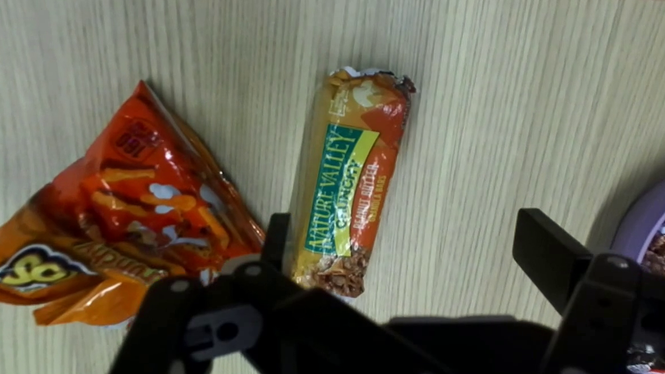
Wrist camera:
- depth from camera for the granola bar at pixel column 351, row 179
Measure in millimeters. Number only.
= 205
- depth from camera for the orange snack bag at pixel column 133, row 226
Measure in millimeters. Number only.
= 172
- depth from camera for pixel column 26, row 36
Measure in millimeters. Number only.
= 182
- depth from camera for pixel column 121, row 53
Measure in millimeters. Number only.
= 191
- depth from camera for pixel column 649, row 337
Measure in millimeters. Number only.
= 117
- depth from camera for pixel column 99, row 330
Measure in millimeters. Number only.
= 237
